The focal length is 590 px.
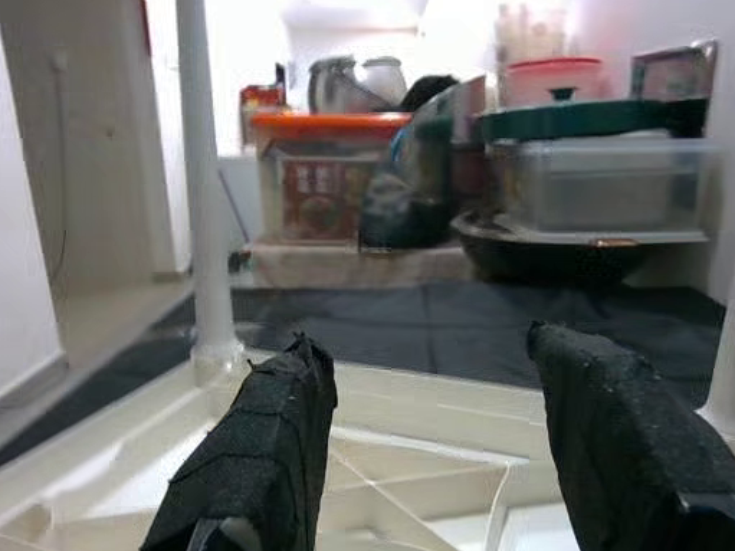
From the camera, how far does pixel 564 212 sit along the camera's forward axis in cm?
89.2

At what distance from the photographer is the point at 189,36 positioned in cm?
44.4

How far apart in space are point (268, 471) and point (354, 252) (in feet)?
3.94

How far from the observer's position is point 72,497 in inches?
15.13

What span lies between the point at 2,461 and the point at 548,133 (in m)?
0.81

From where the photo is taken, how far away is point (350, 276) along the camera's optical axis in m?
1.27

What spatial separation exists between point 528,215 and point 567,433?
88.1 cm

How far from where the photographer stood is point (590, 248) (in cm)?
87.3

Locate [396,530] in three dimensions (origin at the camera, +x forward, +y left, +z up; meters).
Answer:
(0.351, -0.018, -0.155)

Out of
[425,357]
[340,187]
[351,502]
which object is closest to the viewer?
[351,502]

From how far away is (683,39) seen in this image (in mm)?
917

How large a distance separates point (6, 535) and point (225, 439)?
35.0 cm

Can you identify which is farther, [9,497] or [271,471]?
[9,497]

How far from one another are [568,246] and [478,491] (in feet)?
1.96

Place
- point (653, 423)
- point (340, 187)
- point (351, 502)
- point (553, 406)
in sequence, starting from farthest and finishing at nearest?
point (340, 187)
point (351, 502)
point (553, 406)
point (653, 423)

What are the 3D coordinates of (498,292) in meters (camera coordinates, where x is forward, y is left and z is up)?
(0.910, -0.205, -0.027)

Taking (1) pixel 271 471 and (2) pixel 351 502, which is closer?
(1) pixel 271 471

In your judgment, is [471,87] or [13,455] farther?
[471,87]

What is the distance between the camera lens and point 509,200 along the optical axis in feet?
3.30

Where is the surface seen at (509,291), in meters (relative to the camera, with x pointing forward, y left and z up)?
(0.918, -0.225, -0.025)

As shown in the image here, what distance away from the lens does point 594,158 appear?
0.86m

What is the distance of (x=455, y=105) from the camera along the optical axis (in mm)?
1266

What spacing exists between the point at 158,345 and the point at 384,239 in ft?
2.12
